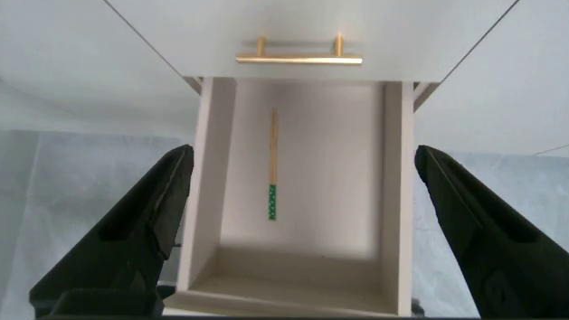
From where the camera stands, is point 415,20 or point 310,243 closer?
point 415,20

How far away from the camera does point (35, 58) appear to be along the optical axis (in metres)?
0.42

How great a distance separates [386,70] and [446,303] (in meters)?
0.86

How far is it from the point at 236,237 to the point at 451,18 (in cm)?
51.0

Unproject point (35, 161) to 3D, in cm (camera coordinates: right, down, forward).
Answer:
(-94.2, 0.5, 110.7)

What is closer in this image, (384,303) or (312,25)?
(312,25)

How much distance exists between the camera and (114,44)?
14.42 inches

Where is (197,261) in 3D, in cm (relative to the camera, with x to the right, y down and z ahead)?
(-14.9, 17.5, 50.5)

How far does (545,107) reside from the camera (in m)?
0.54

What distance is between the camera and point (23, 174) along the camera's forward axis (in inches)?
41.95

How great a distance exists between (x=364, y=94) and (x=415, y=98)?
110 mm

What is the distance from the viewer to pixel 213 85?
1.718 ft

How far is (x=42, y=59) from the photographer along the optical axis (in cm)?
42.0

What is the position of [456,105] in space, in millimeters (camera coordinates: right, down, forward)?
(312, -100, 535)

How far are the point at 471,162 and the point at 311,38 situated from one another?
0.83 m

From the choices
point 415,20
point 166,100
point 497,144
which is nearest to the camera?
point 415,20

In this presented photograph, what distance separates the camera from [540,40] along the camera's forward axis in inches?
12.64

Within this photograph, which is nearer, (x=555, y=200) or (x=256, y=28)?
(x=256, y=28)

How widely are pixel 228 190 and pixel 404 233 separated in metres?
0.35

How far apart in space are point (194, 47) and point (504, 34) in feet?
1.14

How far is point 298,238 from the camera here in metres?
0.60

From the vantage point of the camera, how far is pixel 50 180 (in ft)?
3.69

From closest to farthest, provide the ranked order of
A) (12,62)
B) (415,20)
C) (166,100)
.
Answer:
1. (415,20)
2. (12,62)
3. (166,100)
